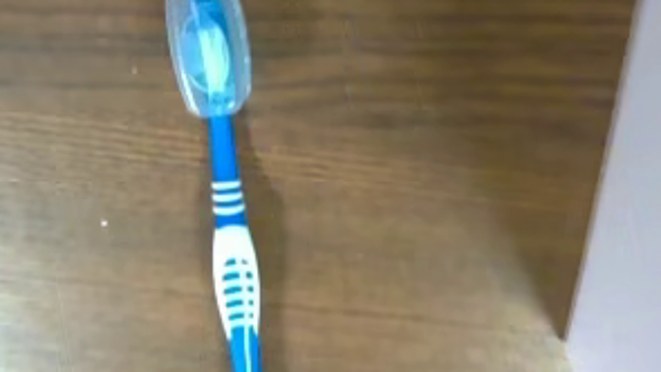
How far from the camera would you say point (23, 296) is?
238 millimetres

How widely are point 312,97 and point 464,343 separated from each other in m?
0.093

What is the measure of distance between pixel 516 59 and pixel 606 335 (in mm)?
80

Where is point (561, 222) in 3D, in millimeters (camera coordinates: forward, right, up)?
(216, 69, -11)

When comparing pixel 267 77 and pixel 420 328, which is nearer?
pixel 267 77

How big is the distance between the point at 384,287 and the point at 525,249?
4.5cm

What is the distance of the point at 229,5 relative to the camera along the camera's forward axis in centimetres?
18.8

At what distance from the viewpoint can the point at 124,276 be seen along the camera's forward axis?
0.764 ft

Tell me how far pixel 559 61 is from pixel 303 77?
0.071 m

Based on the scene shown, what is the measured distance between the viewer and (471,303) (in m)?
0.227

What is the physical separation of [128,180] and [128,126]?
0.017 metres

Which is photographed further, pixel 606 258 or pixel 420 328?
pixel 420 328

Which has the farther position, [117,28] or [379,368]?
[379,368]

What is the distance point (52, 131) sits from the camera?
0.716 feet

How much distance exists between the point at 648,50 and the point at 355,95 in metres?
0.078

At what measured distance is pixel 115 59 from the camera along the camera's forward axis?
0.688ft

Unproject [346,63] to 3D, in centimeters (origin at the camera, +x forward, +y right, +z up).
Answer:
(20.5, 0.5, 3.4)

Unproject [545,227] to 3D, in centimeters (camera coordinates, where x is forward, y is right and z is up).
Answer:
(21.7, 6.5, -1.3)

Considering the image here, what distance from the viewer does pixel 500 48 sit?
0.201m

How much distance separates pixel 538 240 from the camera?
21.8 cm

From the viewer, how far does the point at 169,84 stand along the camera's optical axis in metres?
0.211
